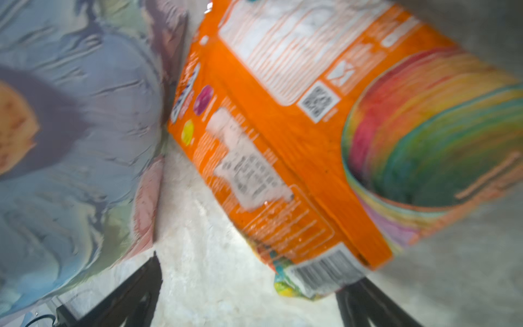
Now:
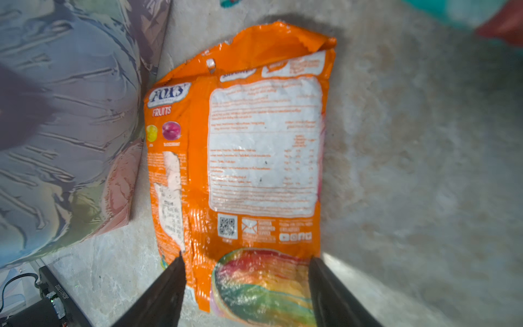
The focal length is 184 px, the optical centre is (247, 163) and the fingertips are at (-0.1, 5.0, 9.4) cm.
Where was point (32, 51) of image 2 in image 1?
[68, 66]
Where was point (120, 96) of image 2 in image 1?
[146, 109]
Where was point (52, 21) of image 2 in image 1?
[86, 36]
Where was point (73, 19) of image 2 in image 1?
[104, 34]
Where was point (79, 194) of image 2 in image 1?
[111, 214]
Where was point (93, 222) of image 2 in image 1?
[122, 245]
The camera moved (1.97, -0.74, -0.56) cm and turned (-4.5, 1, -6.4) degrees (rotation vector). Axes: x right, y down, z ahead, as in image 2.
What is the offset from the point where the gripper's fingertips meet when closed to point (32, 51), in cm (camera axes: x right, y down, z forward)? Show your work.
Same point in image 1: (68, 66)
Lens distortion: small
With the camera's turn undone = (68, 66) rotated by (4.5, -1, 6.4) degrees = (66, 23)
Disparity in x = 66 - 32 = 34 px
Pixels from centre = 66 - 247 = -181 px
Depth = (focal length · move right - pixels from centre · move ahead) / disparity = (184 · 1.97 - (-181) · (-0.56)) / 34 = (362.48 - 101.36) / 34 = 261.12 / 34 = 7.7 cm
Right of the camera ≈ -9.0 cm
Down from the camera ≈ -4.4 cm
From the fingertips = (right, down, depth) - fingertips = (-9.0, -4.4, 7.7) - (-0.1, 5.0, 9.4) = (-8.9, -9.4, -1.7) cm
Between the fingers? no
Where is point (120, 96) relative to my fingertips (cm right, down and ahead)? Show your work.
Same point in image 1: (146, 109)
Lens distortion: small
With the camera's turn undone = (146, 109) rotated by (4.5, -1, 6.4) degrees = (146, 81)
Disparity in x = 146 - 120 = 26 px
Pixels from centre = 146 - 247 = -101 px
Depth = (focal length · move right - pixels from centre · move ahead) / disparity = (184 · 1.97 - (-101) · (-0.56)) / 26 = (362.48 - 56.56) / 26 = 305.92 / 26 = 11.8 cm
Right of the camera ≈ -8.2 cm
Down from the camera ≈ -4.0 cm
From the fingertips = (right, down, depth) - fingertips = (-8.2, -4.0, 11.8) - (-0.1, 5.0, 9.4) = (-8.1, -9.0, 2.4) cm
Between the fingers? no
